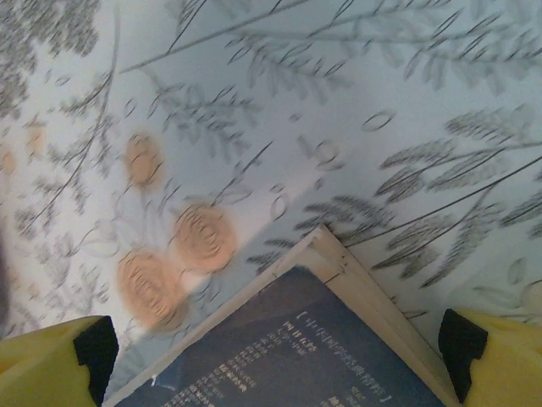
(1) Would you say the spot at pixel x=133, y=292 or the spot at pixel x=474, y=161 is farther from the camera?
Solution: The spot at pixel x=133, y=292, it's more distant.
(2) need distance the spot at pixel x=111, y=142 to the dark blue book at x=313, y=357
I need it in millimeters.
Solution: Just about 111 millimetres.
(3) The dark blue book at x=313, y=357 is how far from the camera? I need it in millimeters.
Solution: 93 millimetres.
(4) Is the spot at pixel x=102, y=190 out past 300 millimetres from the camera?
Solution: No.
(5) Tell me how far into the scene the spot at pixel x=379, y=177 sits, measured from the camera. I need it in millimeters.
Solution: About 92 millimetres.
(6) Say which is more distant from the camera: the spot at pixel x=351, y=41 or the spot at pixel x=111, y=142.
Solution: The spot at pixel x=111, y=142 is deeper.
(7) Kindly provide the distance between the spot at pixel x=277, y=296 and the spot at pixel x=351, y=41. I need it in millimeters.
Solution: It's about 72 millimetres.
